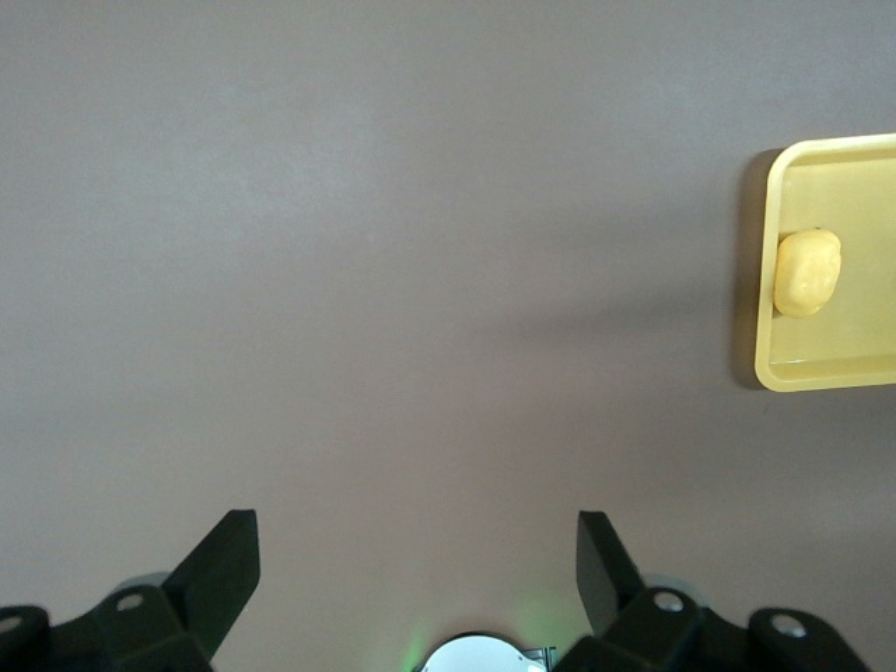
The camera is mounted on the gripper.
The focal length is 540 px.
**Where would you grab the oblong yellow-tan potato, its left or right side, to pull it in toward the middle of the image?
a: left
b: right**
a

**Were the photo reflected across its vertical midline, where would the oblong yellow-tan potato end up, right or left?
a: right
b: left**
b

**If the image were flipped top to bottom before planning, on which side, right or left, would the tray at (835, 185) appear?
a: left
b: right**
b

